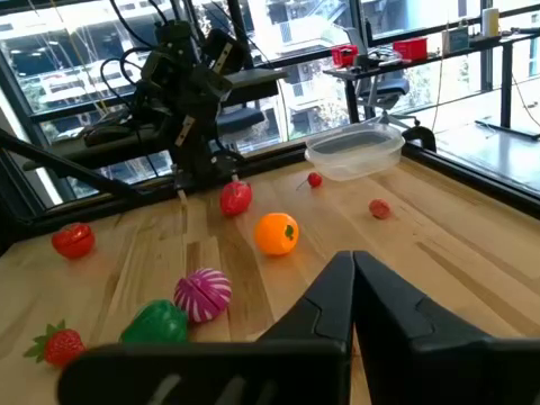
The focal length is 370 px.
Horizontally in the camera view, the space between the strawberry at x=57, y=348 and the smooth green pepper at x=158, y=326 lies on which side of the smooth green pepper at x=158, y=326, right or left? left
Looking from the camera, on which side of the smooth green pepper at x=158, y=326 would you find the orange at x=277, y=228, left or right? right
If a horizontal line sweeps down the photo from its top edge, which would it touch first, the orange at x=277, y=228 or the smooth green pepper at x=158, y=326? the orange
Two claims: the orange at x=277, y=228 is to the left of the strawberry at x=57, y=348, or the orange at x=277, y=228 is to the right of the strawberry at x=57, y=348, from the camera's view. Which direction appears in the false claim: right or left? left
